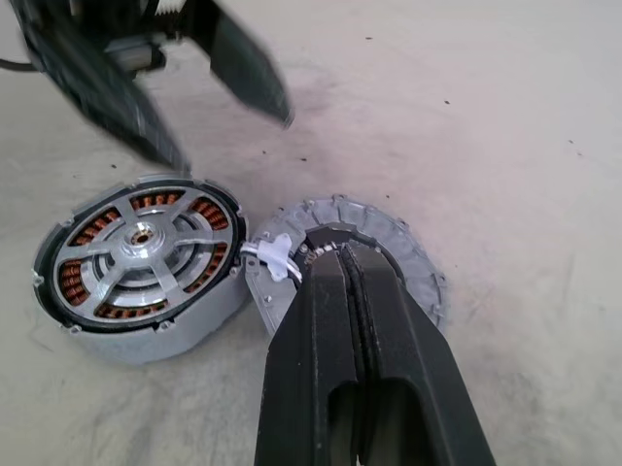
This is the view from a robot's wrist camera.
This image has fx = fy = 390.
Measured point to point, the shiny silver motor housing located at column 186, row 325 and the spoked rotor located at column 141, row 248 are 4 cm apart.
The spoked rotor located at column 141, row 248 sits 16 cm from the camera.
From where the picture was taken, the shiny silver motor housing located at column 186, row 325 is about 15 cm away.
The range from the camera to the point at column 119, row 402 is 15 cm.
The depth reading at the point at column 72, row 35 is 13 cm.
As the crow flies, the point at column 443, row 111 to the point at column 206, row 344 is 22 cm.
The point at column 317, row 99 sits 29 cm from the camera.
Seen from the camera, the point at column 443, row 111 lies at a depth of 27 cm.
